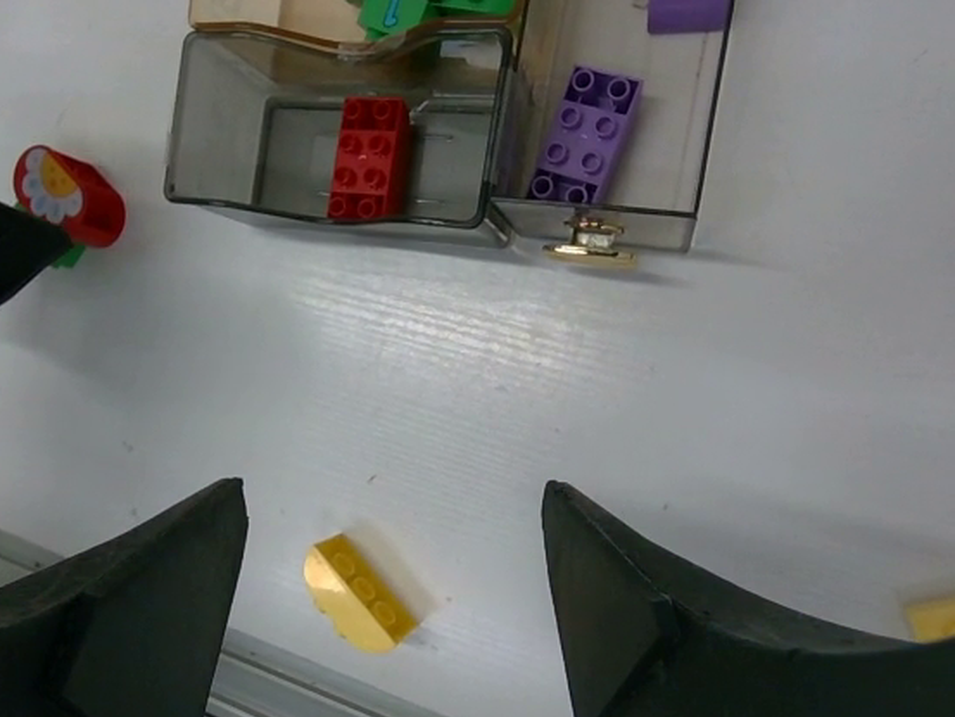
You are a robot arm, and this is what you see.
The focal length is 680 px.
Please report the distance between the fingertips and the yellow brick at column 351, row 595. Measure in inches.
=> 7.8 inches.
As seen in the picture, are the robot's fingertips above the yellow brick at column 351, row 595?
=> Yes.
